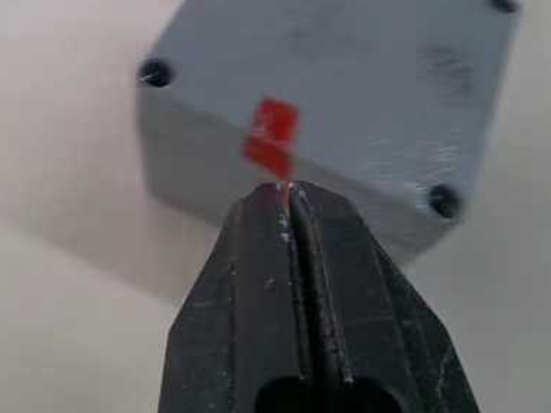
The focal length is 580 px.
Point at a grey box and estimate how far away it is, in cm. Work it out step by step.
Pixel: (311, 15)
Edge pixels: (166, 31), (481, 151)
Size in the image = √((481 − 166)² + (151 − 31)²) = 337 px
Physical size ≈ 7.4 cm
Distance from the camera = focal length × physical size / size in the image = 580 × 7.4 / 337 = 12.7 cm
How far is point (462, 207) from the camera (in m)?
0.116
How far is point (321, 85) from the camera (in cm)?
12.6
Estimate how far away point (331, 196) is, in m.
0.081
